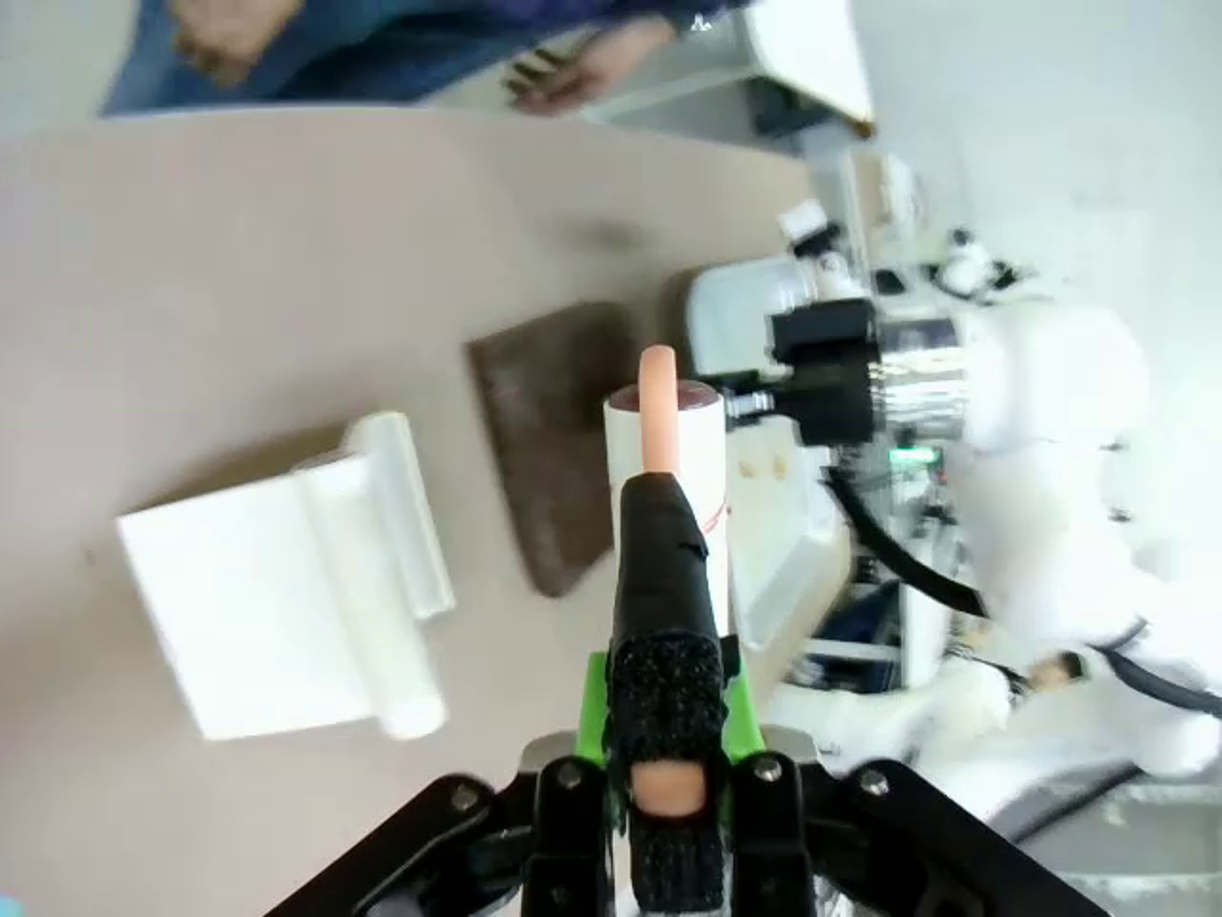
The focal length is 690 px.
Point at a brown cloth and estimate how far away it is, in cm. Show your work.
Position in the image: (545, 373)
Edge pixels: (545, 315), (606, 550)
Span in pixels = √((606 − 545)² + (550 − 315)²) = 243 px
Physical span ≈ 16.0 cm
Depth = focal length × physical span / span in pixels = 690 × 16.0 / 243 = 45.4 cm
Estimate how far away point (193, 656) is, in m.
0.238
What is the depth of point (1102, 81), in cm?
224.6
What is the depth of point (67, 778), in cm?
19.4
